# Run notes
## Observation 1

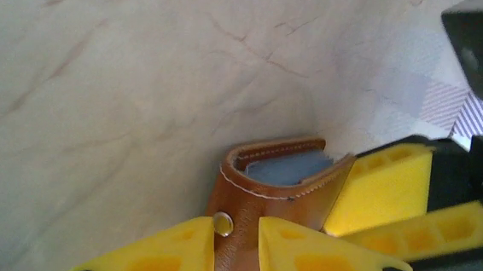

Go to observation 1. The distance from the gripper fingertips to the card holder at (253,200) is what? approx. 1.0 centimetres
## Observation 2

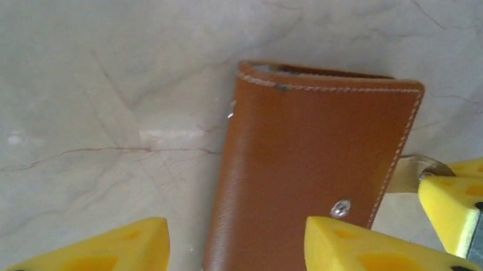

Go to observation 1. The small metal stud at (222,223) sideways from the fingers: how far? 0.4 centimetres left
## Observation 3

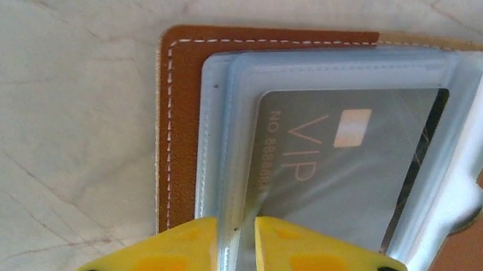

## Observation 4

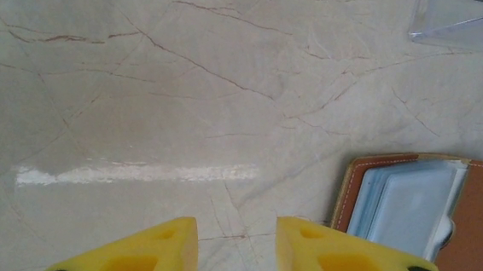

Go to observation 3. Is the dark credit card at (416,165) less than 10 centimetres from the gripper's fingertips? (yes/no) yes
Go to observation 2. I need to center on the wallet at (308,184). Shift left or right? right
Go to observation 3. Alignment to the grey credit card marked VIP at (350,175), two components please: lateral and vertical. 3.1 centimetres right, 1.5 centimetres up
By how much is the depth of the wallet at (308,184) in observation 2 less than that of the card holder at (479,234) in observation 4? 10.5 centimetres
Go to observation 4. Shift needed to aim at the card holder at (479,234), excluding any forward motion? 16.8 centimetres right, 10.6 centimetres down
